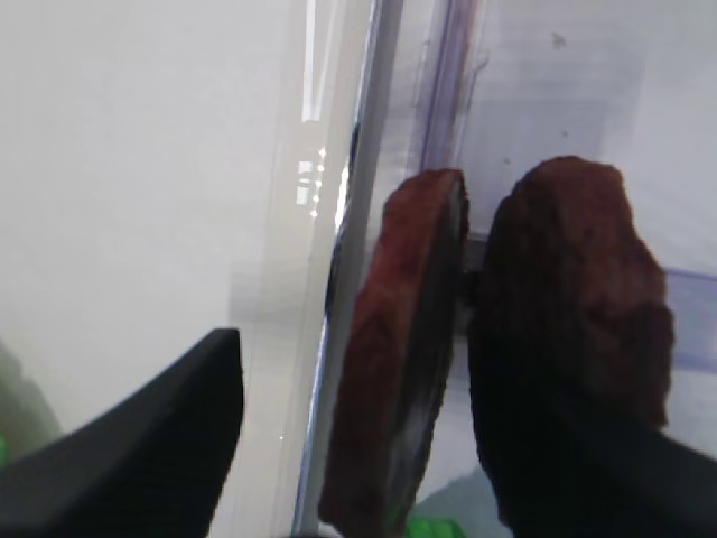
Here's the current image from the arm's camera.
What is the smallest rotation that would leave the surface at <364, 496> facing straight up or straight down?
21°

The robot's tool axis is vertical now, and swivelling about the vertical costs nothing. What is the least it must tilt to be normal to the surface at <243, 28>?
0°

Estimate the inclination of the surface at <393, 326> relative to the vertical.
63°

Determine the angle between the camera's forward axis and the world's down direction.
12°

